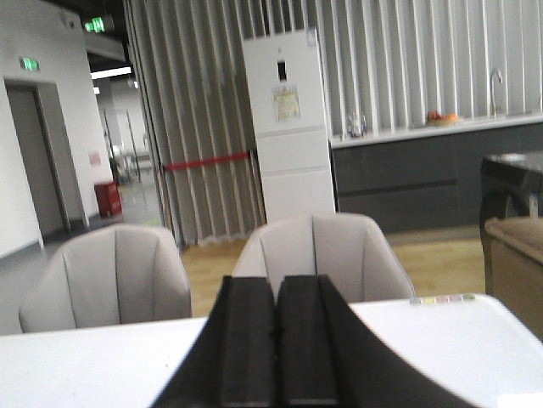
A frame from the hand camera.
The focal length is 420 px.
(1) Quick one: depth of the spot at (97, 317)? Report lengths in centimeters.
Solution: 129.5
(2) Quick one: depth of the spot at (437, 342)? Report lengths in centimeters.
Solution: 77.9
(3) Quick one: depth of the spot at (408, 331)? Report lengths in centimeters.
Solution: 83.1
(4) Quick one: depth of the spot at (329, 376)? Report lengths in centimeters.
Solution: 8.3
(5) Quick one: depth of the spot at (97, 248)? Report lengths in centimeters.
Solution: 132.9
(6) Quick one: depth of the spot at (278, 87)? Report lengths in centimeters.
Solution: 337.8
